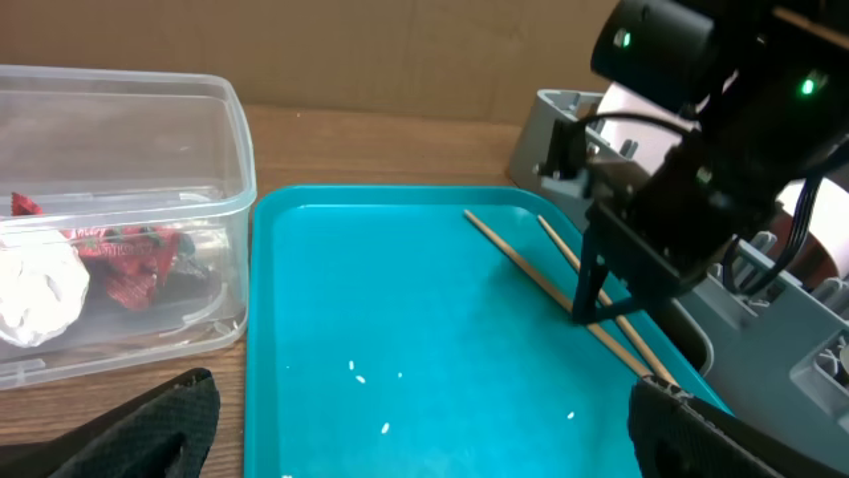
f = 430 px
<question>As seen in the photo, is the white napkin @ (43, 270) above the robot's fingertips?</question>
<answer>yes</answer>
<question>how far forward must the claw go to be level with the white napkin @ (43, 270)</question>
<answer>approx. 12.3 centimetres</answer>
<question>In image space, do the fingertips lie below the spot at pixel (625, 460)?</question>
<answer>no</answer>
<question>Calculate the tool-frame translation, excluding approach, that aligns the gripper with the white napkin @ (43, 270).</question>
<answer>20.0 centimetres to the left, 4.0 centimetres down</answer>
